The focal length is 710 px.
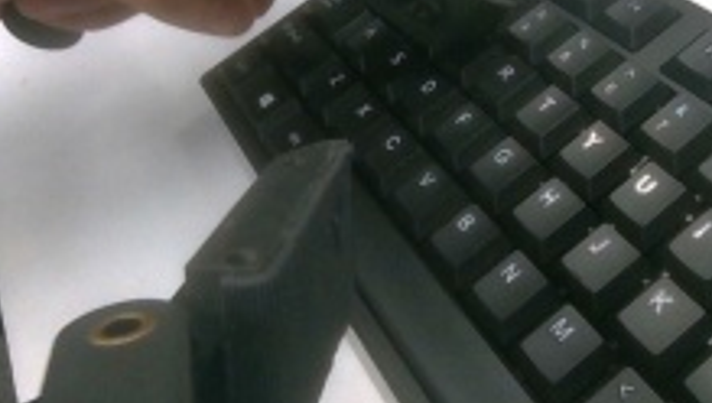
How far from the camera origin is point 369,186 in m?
0.200

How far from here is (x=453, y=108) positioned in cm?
19.6

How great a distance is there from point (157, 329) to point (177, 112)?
220mm

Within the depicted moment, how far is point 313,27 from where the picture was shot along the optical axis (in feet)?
0.820

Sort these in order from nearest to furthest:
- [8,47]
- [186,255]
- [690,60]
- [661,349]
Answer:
[661,349]
[690,60]
[186,255]
[8,47]

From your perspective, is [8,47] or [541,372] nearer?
[541,372]

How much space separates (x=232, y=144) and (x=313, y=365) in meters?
0.178

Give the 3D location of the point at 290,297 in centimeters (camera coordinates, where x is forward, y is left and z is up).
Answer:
(7.8, 0.6, -1.0)

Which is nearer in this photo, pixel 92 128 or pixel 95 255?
pixel 95 255

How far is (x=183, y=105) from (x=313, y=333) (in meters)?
0.211

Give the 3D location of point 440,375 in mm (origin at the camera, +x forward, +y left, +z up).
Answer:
(158, -19, -38)

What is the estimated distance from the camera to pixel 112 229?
25.8 centimetres

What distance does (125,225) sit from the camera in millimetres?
256

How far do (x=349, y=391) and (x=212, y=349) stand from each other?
4.56 inches

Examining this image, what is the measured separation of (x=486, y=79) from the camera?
19.7 centimetres

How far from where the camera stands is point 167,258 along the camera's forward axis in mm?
239

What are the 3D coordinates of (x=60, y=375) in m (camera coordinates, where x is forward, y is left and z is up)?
(0.067, 0.025, -0.015)

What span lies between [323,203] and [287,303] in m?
0.016

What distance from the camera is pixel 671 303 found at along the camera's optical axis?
13.9 cm

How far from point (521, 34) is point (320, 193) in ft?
0.431

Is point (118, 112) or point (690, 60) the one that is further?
point (118, 112)

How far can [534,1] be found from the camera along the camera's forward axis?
207mm

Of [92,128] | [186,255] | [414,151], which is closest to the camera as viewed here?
[414,151]
